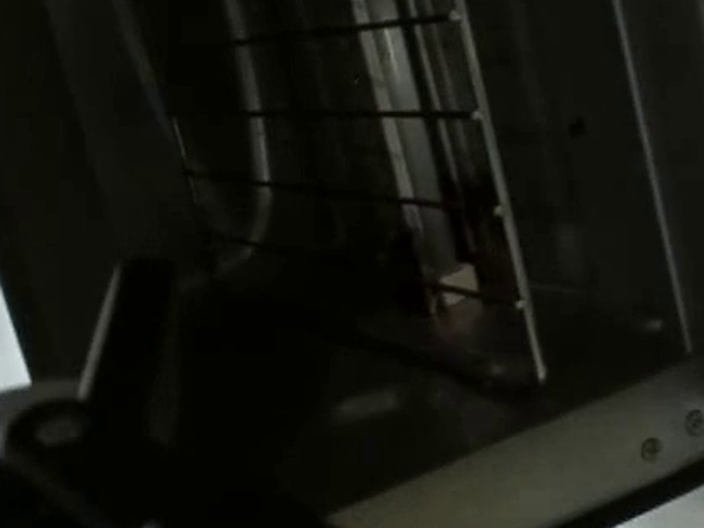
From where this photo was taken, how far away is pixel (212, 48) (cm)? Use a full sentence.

Seen from the camera, pixel (212, 48) lies at a depth of 49.0 centimetres.

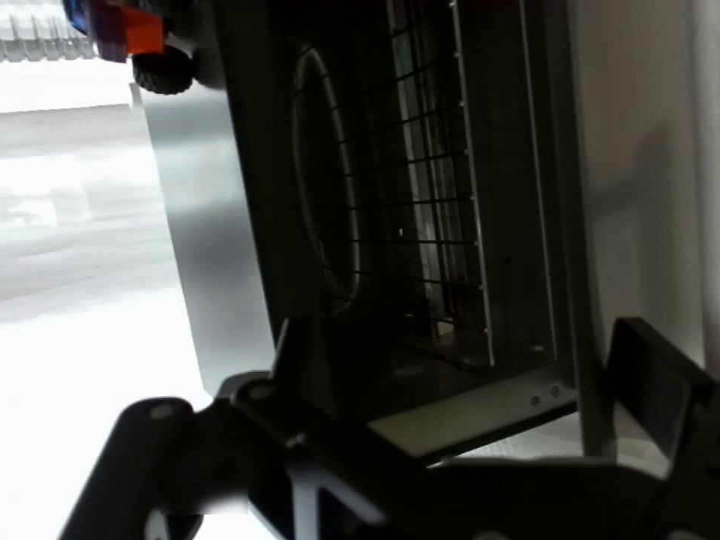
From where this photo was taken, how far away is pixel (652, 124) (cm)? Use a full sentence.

Seen from the camera, pixel (652, 124) lies at a depth of 28.9 centimetres.

